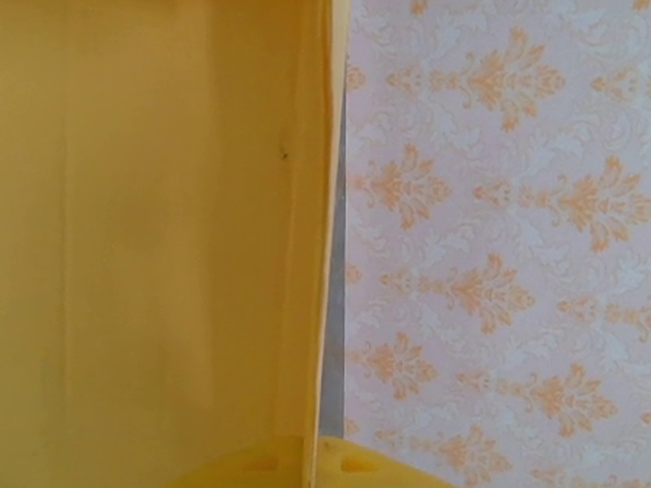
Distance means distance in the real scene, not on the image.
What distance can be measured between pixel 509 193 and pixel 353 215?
0.356 feet

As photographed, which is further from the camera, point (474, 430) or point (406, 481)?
point (474, 430)

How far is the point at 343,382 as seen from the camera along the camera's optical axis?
43.7cm

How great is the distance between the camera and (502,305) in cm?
40.0

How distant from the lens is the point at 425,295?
418 mm

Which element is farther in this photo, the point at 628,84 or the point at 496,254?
the point at 496,254

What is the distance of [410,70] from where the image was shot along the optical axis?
0.369m

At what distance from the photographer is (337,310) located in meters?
0.430

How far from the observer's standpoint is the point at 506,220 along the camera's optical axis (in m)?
0.378

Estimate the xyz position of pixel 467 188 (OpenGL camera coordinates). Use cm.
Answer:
(9.4, 3.7, -38.1)

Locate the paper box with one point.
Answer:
(73, 269)

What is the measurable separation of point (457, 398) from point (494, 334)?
0.211 feet

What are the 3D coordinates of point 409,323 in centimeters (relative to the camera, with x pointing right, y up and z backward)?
(6.3, -6.0, -43.1)

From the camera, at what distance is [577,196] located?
0.357m

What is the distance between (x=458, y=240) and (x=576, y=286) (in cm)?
8.2

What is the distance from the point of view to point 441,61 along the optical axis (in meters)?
0.360

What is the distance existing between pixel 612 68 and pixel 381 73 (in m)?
0.137

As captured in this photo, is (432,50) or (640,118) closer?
(640,118)
